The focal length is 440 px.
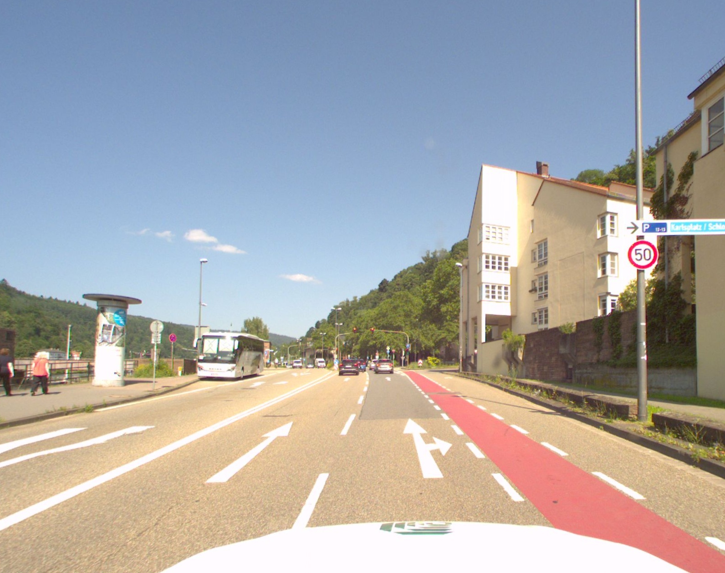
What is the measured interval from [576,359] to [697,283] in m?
9.64

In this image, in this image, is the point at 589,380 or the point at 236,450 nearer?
the point at 236,450

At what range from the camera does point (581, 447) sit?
655cm

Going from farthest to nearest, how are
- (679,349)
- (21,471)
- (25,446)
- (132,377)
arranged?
(132,377) → (679,349) → (25,446) → (21,471)

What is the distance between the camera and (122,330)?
894 inches

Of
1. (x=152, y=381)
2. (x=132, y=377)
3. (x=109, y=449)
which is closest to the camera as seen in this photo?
(x=109, y=449)

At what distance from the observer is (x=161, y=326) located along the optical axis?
21.7 metres

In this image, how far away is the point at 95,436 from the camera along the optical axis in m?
9.45

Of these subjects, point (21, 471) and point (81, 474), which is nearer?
point (81, 474)

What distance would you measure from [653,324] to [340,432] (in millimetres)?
13178

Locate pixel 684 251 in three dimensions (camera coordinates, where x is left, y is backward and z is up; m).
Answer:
(-11.20, -14.57, 1.24)

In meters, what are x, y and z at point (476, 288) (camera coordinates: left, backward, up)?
(-10.86, -41.27, -0.20)

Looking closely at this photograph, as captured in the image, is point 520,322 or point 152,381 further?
point 520,322

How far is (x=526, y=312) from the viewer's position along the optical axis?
38.2m

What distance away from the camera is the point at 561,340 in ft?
73.2

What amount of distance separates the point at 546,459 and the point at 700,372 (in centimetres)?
942

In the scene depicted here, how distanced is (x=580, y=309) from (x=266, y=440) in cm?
2773

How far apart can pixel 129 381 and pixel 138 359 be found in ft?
25.9

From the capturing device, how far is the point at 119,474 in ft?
19.6

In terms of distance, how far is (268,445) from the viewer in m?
7.67

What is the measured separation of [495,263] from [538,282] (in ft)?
26.4

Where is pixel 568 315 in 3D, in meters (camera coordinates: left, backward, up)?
(-15.30, -31.36, -2.07)

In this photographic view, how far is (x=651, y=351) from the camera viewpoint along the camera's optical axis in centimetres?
1505
